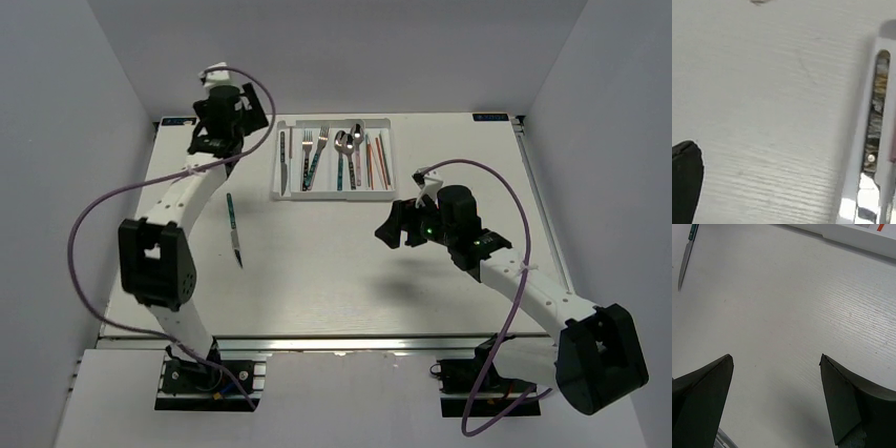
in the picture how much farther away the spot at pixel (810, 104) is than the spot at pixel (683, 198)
252mm

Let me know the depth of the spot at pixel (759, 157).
373mm

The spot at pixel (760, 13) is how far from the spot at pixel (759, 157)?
136mm

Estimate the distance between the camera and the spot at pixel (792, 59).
401mm

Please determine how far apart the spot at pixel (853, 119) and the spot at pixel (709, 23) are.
156mm

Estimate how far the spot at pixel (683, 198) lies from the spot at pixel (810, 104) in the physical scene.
260mm

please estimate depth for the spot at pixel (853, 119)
386mm

